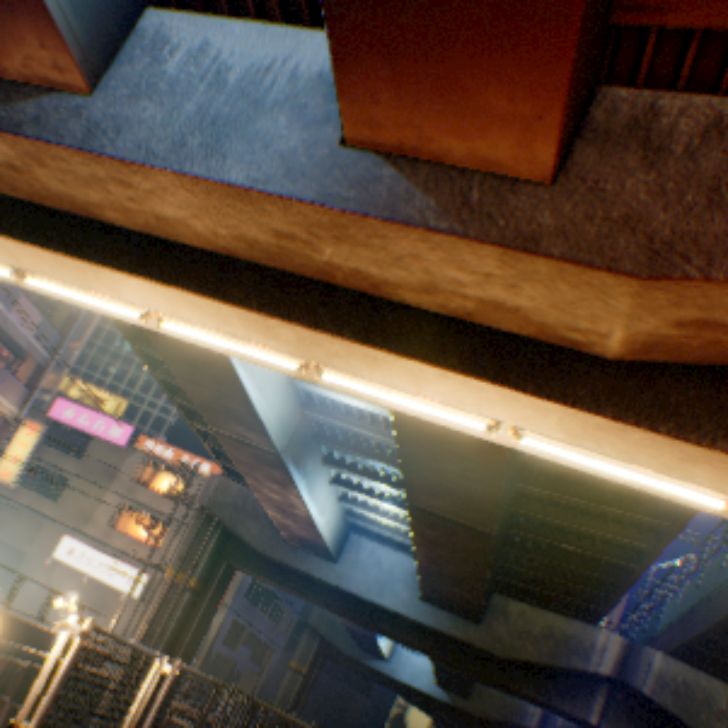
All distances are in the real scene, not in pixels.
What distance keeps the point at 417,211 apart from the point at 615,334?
2.25 metres

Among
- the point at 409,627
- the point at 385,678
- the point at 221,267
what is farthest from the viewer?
the point at 385,678

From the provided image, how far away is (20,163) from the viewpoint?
971 centimetres

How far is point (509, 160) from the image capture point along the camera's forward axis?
7.89m

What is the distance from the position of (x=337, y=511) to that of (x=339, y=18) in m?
20.9

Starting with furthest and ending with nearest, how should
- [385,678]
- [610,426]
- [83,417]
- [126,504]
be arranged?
[385,678] > [83,417] > [126,504] > [610,426]

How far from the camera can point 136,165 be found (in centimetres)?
872

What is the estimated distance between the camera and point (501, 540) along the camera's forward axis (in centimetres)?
2228

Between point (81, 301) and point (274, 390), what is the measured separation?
22.8 ft

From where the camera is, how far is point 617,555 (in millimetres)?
20825

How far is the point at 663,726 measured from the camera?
86.3 feet

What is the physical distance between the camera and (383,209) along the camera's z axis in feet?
26.1

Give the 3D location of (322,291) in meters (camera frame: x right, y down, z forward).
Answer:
(-0.55, -0.81, 9.32)

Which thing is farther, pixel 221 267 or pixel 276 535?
pixel 276 535

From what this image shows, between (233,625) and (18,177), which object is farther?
(233,625)

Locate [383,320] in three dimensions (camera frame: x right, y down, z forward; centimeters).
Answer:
(15, -44, 904)

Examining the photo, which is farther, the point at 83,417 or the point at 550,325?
the point at 83,417

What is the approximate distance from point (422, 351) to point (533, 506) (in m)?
12.2

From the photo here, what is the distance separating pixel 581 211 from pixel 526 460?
991cm

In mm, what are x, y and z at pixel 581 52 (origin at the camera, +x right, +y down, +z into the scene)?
(1675, -2474, 7079)

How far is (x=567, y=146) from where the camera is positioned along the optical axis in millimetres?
8068

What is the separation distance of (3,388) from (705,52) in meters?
32.5

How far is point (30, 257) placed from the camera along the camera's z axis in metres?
10.6
